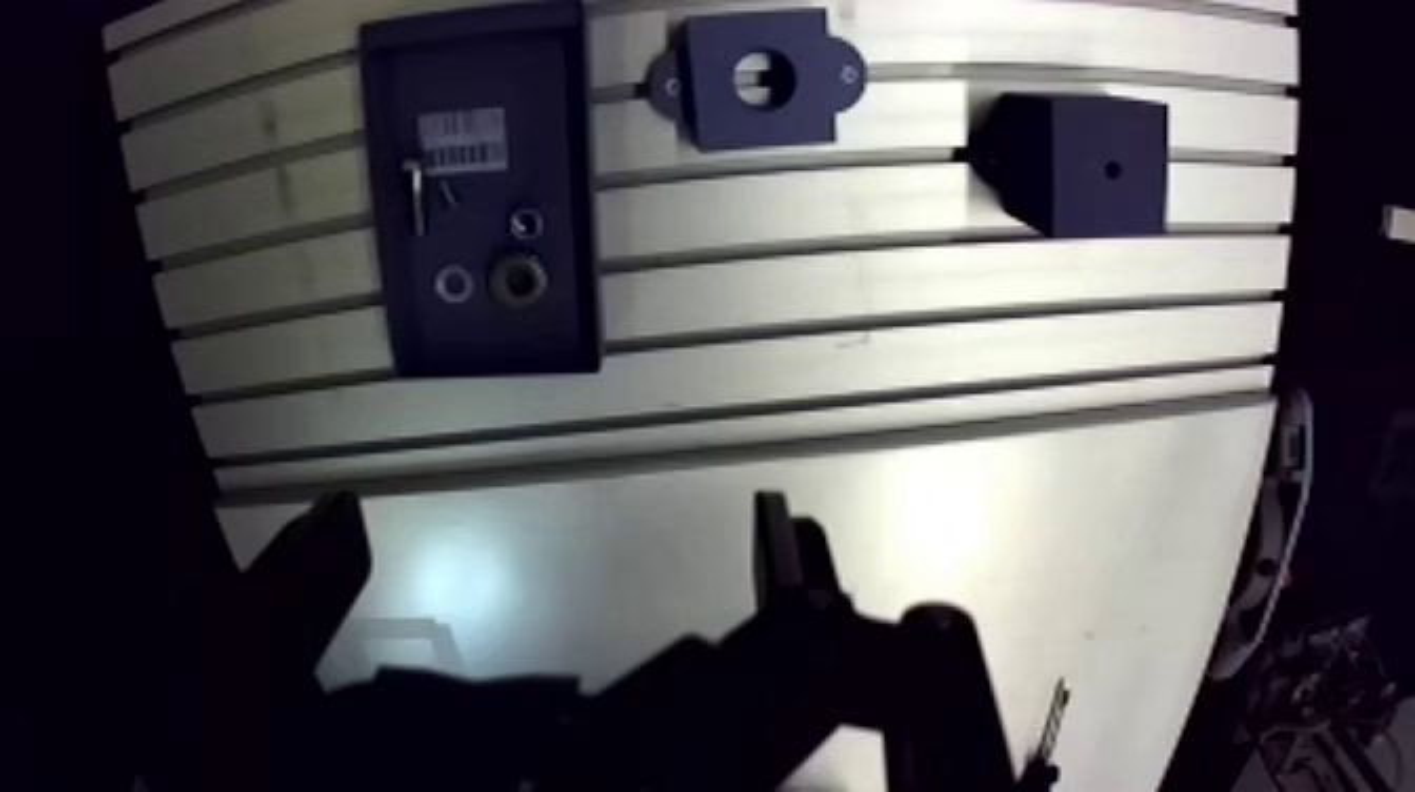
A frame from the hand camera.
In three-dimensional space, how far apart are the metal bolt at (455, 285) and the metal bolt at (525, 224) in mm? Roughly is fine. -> About 58 mm.
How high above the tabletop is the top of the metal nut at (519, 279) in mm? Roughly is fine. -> About 15 mm.
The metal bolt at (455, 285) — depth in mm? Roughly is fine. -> About 458 mm.
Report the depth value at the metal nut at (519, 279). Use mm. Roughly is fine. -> About 456 mm.
